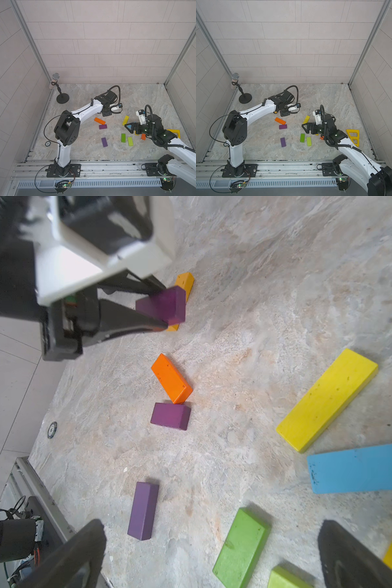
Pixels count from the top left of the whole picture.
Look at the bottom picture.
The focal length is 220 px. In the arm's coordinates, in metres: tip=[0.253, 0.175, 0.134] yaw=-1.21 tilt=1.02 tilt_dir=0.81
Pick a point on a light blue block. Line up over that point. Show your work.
Light blue block: at (386, 465)
Spot straight below the gripper: (295, 518)
Error right in the picture ≈ 0.072 m
Error up in the picture ≈ 0.034 m
Picture right, in the arm's axes = (cos(yaw), sin(yaw)) = (cos(-1.21), sin(-1.21)) = (0.353, -0.936)
Picture up, in the arm's axes = (-sin(yaw), cos(yaw)) = (0.936, 0.353)
Move = error right · picture right + error up · picture up = 0.072 · (0.353, -0.936) + 0.034 · (0.936, 0.353) = (0.057, -0.055) m
Target = tip + move = (0.253, 0.175) + (0.057, -0.055) = (0.310, 0.120) m
Length of the move = √(0.057² + (-0.055)²) = 0.079 m
Lined up before the move (within 0.02 m)? 0.079 ≥ 0.02, so no
